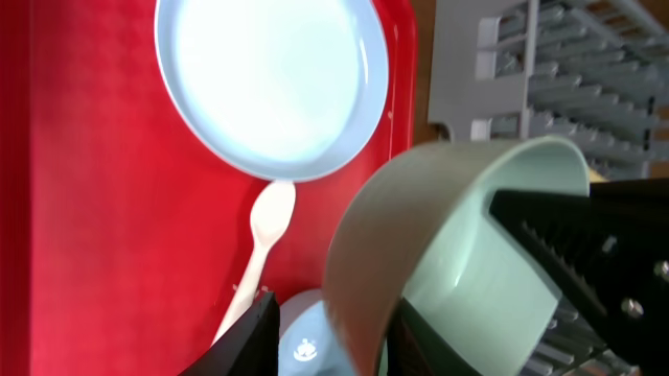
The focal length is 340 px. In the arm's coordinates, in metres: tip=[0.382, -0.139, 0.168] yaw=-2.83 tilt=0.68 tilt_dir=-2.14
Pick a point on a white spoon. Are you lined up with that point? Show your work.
White spoon: pixel (275, 202)
Going straight down, the gripper lands at: (331, 308)
Error right in the picture ~ 0.051 m (measured parallel to the ground, though from here the point appears left of the landing spot)
Error up in the picture ~ 0.015 m
Picture right, in the arm's axes = (cos(yaw), sin(yaw)) = (cos(-2.83), sin(-2.83)) = (-0.952, -0.307)
Picture up, in the arm's axes = (-sin(yaw), cos(yaw)) = (0.307, -0.952)
Move = error right * picture right + error up * picture up = 0.051 * (-0.952, -0.307) + 0.015 * (0.307, -0.952) = (-0.044, -0.030) m
Target = tip + move = (0.382, -0.139) + (-0.044, -0.030) = (0.338, -0.169) m
Length of the move = sqrt((-0.044)**2 + (-0.030)**2) = 0.053 m
Lined up (within 0.02 m)? 0.053 >= 0.02, so no
